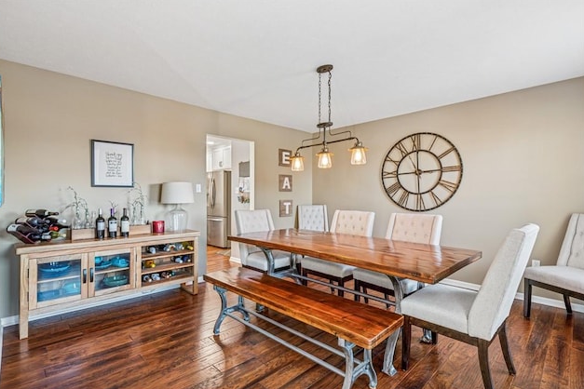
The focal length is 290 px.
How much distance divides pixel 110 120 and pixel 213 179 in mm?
3305

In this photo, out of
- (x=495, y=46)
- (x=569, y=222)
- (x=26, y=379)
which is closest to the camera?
(x=26, y=379)

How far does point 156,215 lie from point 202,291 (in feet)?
3.63

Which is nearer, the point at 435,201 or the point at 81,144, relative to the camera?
the point at 81,144

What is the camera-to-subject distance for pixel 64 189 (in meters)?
2.92

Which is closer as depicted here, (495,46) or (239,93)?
(495,46)

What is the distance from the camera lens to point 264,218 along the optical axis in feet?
12.0

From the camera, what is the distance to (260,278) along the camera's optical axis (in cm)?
250

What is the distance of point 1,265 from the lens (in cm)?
258

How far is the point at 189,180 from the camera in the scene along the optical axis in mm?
3863

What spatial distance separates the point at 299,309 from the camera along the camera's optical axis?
6.06 ft

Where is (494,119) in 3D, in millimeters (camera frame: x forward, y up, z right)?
(3506, 908, 2451)

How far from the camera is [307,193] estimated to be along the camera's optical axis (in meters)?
5.58

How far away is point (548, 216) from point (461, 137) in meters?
1.29

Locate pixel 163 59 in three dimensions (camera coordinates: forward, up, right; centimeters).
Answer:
(258, 122, -116)

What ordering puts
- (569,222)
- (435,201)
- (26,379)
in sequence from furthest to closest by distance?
(435,201), (569,222), (26,379)

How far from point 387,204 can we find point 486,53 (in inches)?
94.7

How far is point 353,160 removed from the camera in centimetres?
267

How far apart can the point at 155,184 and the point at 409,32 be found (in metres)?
3.12

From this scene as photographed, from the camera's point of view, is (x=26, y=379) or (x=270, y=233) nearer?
(x=26, y=379)

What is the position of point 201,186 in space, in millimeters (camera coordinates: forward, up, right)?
(3978, 109, -1257)

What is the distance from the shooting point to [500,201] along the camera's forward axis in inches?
137

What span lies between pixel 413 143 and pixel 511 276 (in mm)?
2878
